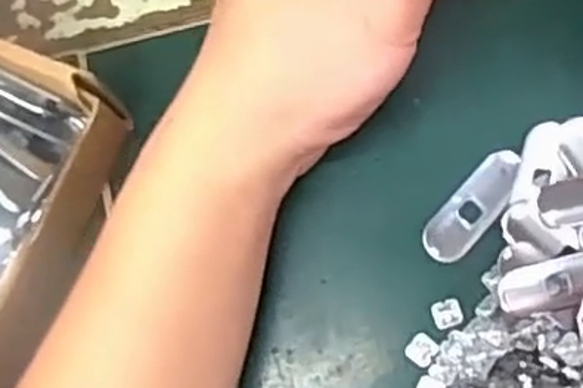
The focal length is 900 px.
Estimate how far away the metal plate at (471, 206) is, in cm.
35.0
